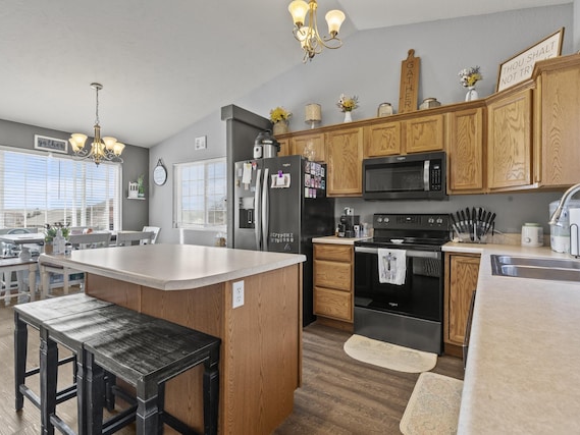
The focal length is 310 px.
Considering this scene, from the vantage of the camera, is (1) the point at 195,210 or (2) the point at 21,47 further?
(1) the point at 195,210

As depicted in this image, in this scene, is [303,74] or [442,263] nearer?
[442,263]

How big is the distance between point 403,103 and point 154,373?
3.37m

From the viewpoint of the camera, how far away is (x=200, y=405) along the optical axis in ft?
5.09

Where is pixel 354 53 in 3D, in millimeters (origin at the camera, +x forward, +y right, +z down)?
(3876, 805, -2051)

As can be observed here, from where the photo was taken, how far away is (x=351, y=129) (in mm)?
3475

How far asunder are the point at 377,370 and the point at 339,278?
3.23 feet

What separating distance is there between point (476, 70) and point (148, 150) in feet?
18.9

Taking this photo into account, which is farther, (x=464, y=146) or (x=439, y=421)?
(x=464, y=146)

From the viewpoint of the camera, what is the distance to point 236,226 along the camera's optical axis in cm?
372

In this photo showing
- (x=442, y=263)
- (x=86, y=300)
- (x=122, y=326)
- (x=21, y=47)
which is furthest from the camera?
(x=21, y=47)

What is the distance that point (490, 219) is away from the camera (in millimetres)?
2985

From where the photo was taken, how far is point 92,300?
1.98 metres

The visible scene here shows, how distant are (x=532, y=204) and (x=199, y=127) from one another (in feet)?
16.1

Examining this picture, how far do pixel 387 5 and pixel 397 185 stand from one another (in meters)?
1.86

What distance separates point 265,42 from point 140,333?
142 inches

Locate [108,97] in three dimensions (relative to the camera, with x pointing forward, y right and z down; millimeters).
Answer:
(4292, -2491, -1652)

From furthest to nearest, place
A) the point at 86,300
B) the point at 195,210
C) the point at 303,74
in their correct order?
the point at 195,210
the point at 303,74
the point at 86,300

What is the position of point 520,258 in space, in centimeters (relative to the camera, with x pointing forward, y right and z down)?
(204, 152, 27)

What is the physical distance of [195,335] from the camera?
145cm

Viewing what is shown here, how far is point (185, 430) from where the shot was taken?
61.6 inches

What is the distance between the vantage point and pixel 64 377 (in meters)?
2.30

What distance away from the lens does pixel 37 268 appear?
13.2 feet
